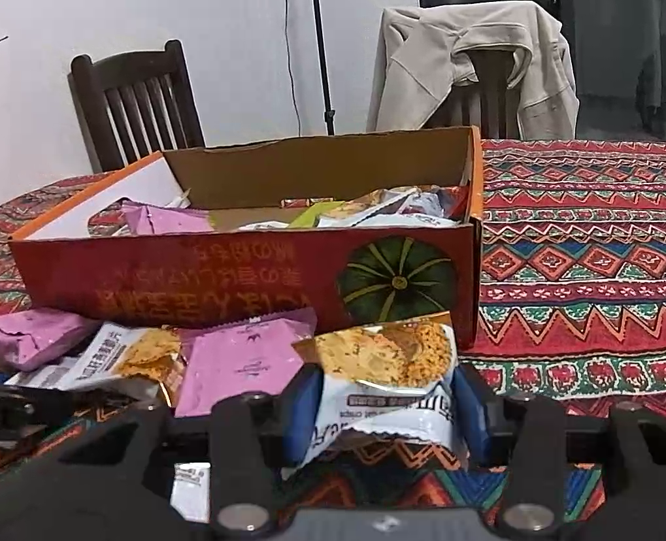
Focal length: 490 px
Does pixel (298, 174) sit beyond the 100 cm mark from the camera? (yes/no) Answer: no
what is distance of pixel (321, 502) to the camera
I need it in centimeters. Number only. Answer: 17.3
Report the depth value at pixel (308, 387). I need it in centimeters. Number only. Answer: 11.6
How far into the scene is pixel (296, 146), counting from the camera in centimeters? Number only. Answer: 44.8
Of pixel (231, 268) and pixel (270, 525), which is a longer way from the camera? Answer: pixel (231, 268)
